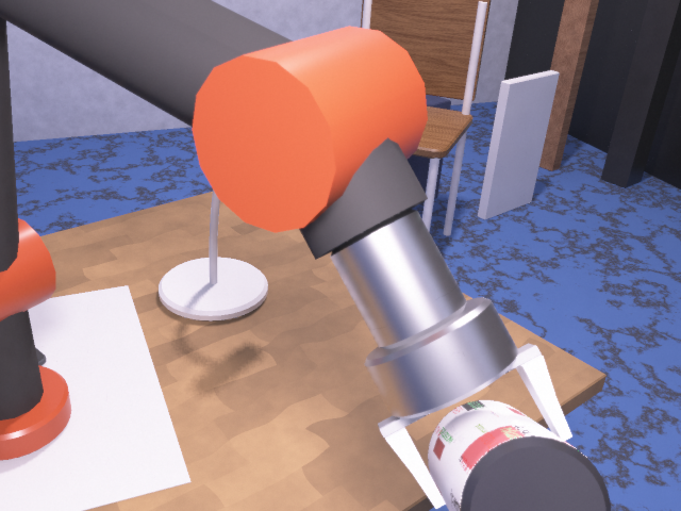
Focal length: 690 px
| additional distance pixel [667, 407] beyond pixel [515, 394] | 941 mm. |
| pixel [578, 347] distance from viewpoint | 2000 mm. |
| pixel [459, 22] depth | 2232 mm. |
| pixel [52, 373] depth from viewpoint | 775 mm. |
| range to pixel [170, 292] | 973 mm. |
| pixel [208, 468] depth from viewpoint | 715 mm. |
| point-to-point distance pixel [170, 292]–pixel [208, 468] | 327 mm. |
